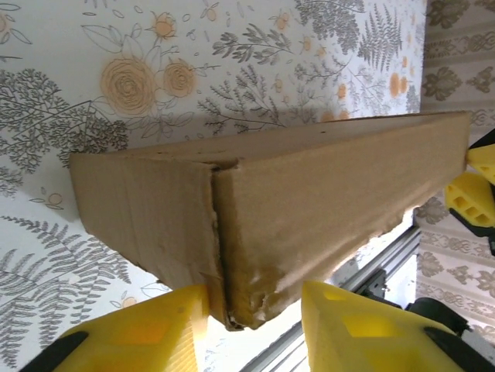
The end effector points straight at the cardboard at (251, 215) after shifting 0.1 cm left and 2.6 cm up.
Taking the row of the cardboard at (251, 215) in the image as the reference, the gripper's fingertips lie below it.
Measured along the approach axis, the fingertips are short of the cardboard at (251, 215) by 0.7 cm.
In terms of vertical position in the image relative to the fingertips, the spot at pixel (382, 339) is further down.
